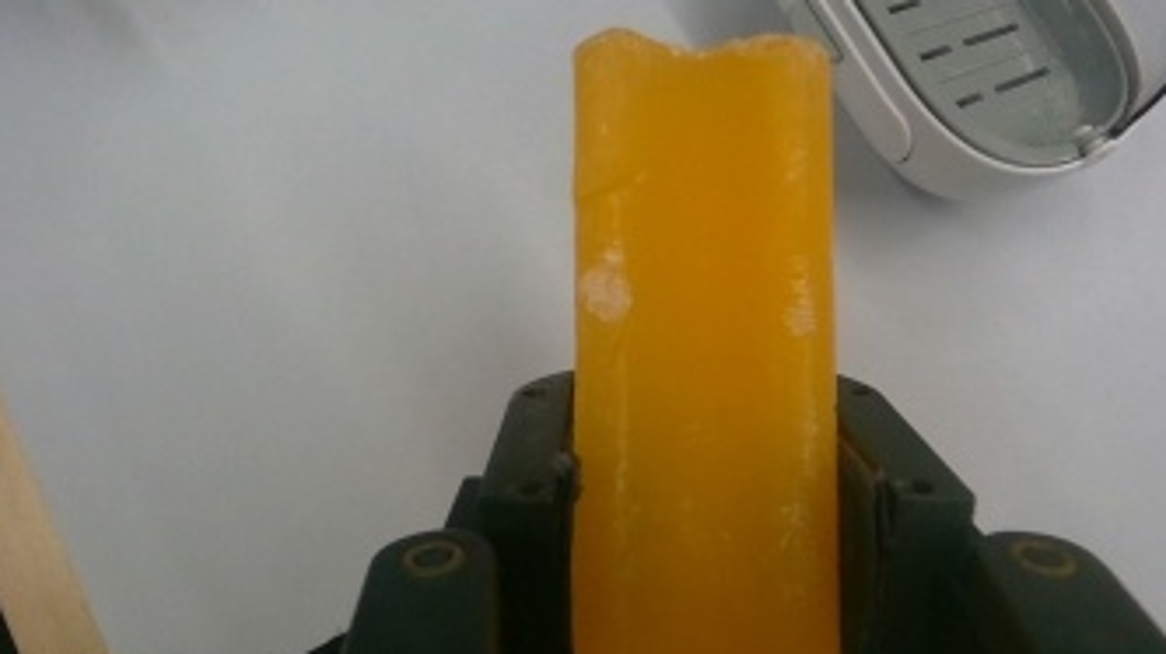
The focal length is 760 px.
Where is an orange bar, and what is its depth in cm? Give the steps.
Pixel: (709, 428)
Opposite edges: (575, 421), (835, 421)
Size in the image = 835 - 575 = 260 px
Real size ≈ 2.9 cm
Depth = focal length * real size / size in the image = 760 * 2.9 / 260 = 8.5 cm
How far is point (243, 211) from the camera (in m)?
0.23
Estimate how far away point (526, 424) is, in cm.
9.1
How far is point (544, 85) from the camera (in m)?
0.24
